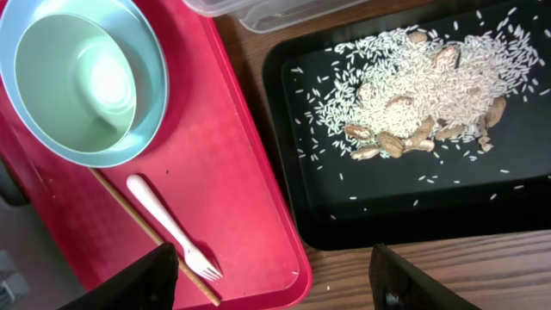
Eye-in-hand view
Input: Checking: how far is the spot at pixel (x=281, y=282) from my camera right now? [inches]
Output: Roughly 12.6 inches from the viewpoint.
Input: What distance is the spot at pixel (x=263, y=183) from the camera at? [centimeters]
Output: 29.0 centimeters, roughly.
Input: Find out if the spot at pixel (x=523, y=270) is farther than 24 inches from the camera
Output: No
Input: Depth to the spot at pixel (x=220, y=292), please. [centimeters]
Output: I'd say 34.0 centimeters.
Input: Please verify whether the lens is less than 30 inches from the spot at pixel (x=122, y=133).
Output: Yes
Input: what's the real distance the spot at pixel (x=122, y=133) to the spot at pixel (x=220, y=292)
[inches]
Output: Looks like 8.6 inches.
